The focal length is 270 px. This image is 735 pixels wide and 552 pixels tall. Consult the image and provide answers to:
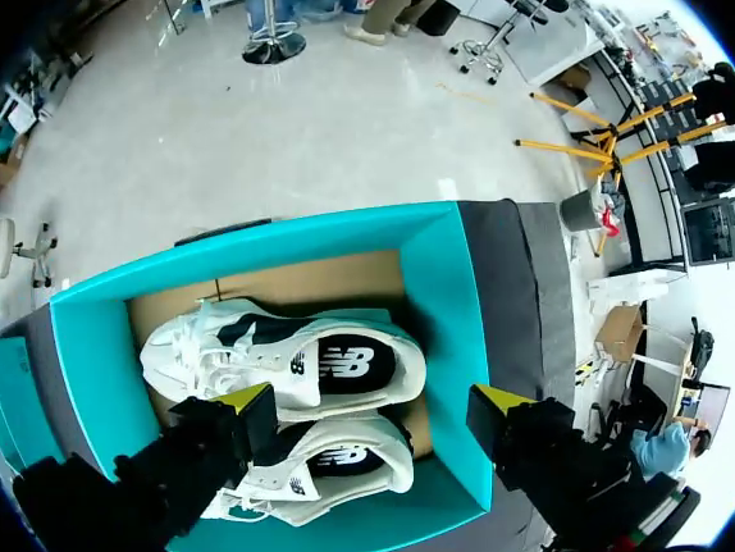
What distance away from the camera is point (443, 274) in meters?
0.210

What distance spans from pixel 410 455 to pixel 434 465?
0.132 m

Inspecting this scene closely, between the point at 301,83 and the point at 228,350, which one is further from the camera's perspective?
the point at 301,83

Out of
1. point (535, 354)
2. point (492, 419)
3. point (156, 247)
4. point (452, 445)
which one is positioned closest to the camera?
point (492, 419)

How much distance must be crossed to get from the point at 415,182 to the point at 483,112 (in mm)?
745

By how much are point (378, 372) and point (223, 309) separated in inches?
6.25

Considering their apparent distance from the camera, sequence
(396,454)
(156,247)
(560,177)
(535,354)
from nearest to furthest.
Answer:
(396,454)
(535,354)
(156,247)
(560,177)

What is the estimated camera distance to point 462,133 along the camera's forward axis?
124.6 cm

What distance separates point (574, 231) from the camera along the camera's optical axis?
1.325 metres

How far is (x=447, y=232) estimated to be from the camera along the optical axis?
0.191 meters

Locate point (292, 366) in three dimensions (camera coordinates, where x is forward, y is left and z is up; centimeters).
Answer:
(18.7, 5.6, -6.7)

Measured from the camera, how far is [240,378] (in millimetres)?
190

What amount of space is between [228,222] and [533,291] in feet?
3.587

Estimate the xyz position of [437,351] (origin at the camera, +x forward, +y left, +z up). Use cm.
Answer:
(25.0, -6.8, -7.4)

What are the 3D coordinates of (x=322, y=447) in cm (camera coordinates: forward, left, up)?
(19.1, 3.9, -14.3)

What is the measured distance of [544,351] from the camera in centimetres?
35.3

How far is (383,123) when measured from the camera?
116.7cm

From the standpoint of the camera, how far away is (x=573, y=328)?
372 millimetres

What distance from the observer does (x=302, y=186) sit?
1.079 meters

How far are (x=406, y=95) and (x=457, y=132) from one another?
1.123 feet

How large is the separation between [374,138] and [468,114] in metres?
0.620

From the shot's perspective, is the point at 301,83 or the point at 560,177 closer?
the point at 301,83
